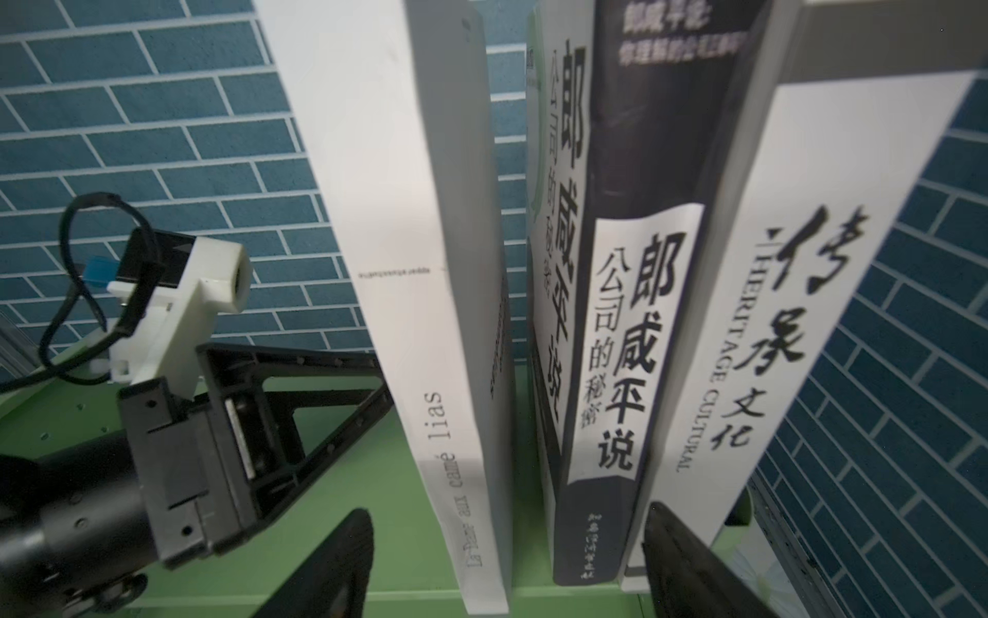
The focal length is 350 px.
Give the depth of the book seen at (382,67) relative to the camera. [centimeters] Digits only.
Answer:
6.2
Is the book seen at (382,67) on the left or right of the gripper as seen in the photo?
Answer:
left
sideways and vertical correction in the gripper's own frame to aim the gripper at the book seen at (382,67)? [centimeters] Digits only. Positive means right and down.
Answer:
(-2.0, -9.8)
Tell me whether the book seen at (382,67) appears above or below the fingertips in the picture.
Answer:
above
